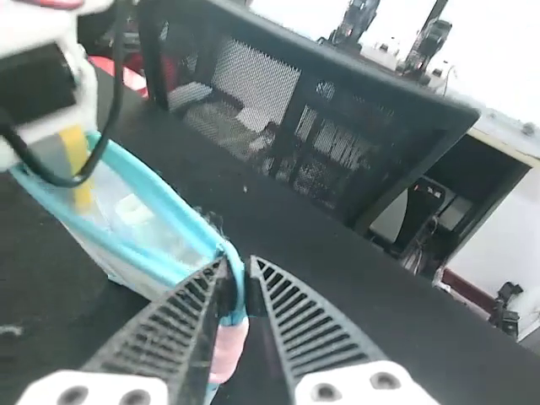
- How far from the camera would you say the point at (522, 72) is (millimeters)? Use a full sentence.
- The range from the camera to the point at (522, 72) is 1374mm.
- If you measured from the camera, would the point at (120, 128) or the point at (524, 385) be closer? Use a full sentence.
- Comparing the point at (120, 128) and the point at (524, 385), the smaller distance from the camera belongs to the point at (524, 385).
- Checking: how far is the point at (399, 326) from my camera right now (millimeters)? Use a full sentence.
- The point at (399, 326) sits 390mm from the camera.
- Which object lies further away from the lens, the point at (459, 282) or the point at (174, 180)? Use a full sentence.
- In this photo, of the point at (459, 282) and the point at (174, 180), the more distant one is the point at (459, 282).
- Depth reading at the point at (516, 196) (millimeters)? Use a full sentence.
- The point at (516, 196) appears at a camera distance of 1423mm.
- Determine the distance from the point at (399, 326) to the point at (522, 72). [millimeters] Use a full sentence.
- The distance from the point at (399, 326) to the point at (522, 72) is 1380mm.
- How far apart are the point at (524, 385) and the point at (516, 196) in real space, point to point (millimeters)? Use a full sentence.
- The Euclidean distance from the point at (524, 385) to the point at (516, 196) measures 1243mm.
